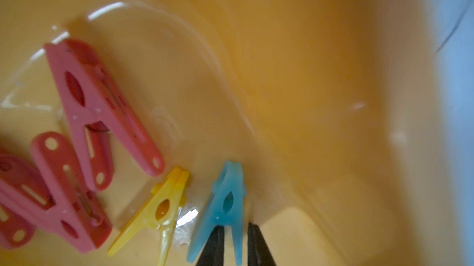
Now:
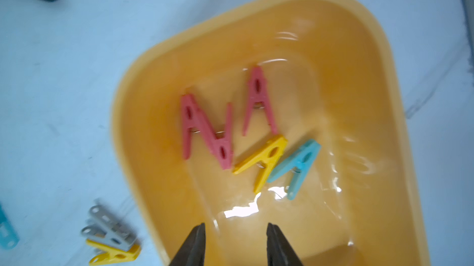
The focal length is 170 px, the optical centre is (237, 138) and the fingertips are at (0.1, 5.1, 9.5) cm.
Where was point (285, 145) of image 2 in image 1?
[183, 190]
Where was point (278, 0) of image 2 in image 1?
out of view
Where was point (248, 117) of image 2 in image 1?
[91, 153]
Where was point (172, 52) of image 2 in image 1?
out of view
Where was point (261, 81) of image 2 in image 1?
[77, 76]
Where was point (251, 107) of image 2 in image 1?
[84, 135]
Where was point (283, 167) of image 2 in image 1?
[196, 231]
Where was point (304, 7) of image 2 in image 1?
out of view
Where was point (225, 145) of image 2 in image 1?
[66, 218]
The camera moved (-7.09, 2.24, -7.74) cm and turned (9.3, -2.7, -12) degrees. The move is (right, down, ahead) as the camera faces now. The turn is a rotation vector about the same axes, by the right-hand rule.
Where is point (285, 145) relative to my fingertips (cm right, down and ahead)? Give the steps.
Same point in image 1: (183, 190)
Lens distortion: small
Corrected for the turn = (183, 190) rotated by (-9.3, 2.7, 12) degrees = (176, 208)
Parallax in x = 176 - 285 = -109 px
Pixels from centre = 176 - 237 = -61 px
Depth = (focal length * move right - pixels from centre * move ahead) / parallax = (170 * (-7.09) - (-61) * (-7.74)) / (-109) = (-1205.3 - 472.14) / (-109) = -1677.44 / (-109) = 15.4 cm
Right of the camera = (x - centre x) * depth / focal length = (285 - 237) * 15.4 / 170 = 4.3 cm
Down from the camera = (y - centre y) * depth / focal length = (145 - 138) * 15.4 / 170 = 0.6 cm
From the fingertips = (right, down, depth) - fingertips = (4.3, 0.6, 15.4) - (0.1, 5.1, 9.5) = (4.2, -4.5, 5.9) cm
Would closing now pinch that exact spot? no
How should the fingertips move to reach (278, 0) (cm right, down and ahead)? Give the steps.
Same point in image 1: out of view, so can't triangulate
Estimated depth: about 8.6 cm
Right of the camera: about 2.1 cm
Down from the camera: about -6.5 cm
From the fingertips = (right, down, depth) - fingertips = (2.1, -6.5, 8.6) - (0.1, 5.1, 9.5) = (2.0, -11.6, -0.9) cm
Would closing now pinch that exact spot? no
